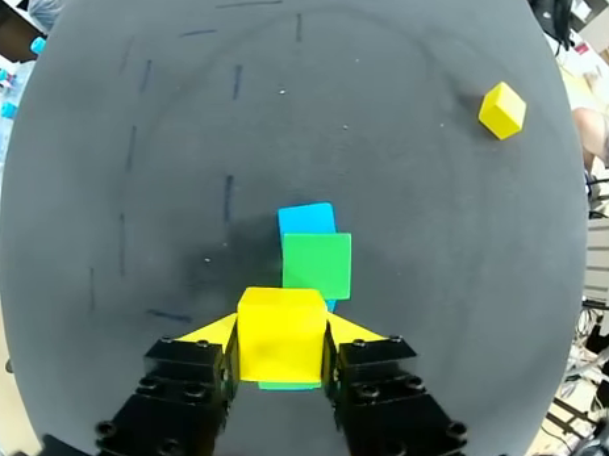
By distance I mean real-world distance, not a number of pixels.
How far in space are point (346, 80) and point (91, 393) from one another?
35.8cm

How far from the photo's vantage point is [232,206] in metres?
0.180

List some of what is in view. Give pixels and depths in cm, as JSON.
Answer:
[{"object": "yellow cube", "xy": [283, 325], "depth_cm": 9.3}, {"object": "green cubes", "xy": [318, 264], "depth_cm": 12.1}]

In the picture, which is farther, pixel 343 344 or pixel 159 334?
pixel 159 334

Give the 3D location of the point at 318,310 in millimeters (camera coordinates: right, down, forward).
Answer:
(5, 29, 94)

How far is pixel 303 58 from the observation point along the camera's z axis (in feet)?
0.607

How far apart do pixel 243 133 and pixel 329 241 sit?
107 mm

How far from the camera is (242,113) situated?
18.2 cm

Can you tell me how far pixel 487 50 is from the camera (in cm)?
19.2

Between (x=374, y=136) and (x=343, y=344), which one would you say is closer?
(x=343, y=344)

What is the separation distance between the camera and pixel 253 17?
0.185 meters

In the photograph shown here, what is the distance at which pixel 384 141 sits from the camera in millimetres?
185

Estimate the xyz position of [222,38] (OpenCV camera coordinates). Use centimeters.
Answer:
(-6.5, -15.8, 18.4)

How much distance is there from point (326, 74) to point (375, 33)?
0.067m

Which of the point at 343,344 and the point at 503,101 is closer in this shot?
the point at 343,344

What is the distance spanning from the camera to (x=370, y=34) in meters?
0.188

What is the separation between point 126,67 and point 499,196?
1.122ft

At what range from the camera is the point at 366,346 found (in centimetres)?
7.6
